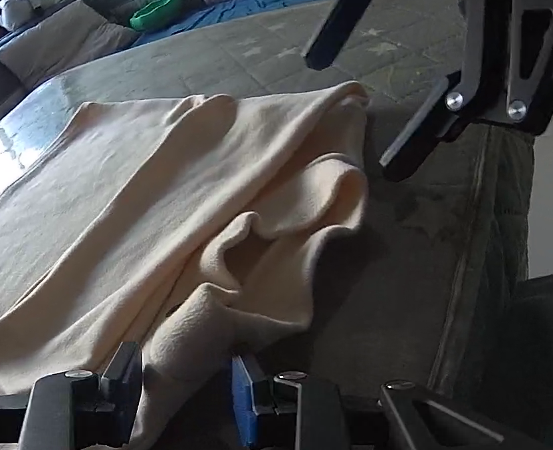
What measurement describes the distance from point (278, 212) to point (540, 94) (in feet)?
0.39

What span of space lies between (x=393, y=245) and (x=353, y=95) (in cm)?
10.3

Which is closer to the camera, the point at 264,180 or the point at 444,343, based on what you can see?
the point at 444,343

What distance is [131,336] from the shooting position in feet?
0.59

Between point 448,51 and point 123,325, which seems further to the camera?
point 448,51

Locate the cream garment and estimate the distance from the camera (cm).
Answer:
[155,219], 24.7 cm

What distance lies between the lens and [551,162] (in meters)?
1.27

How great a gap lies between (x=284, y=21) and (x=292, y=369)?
0.42 m

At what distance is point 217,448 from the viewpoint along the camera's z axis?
5.84 inches

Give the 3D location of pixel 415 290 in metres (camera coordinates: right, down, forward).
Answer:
(0.051, 0.023, 0.173)

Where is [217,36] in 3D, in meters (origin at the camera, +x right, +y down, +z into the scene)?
(-0.061, -0.214, 0.531)

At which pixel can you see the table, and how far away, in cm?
(434, 46), 32.2 cm

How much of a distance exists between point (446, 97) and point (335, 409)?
133 millimetres

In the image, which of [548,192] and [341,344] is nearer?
[341,344]

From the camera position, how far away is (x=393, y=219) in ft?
0.67

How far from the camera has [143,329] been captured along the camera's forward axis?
18.2cm

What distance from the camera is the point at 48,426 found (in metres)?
0.08

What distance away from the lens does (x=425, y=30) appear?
348mm

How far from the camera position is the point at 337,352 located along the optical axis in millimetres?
164
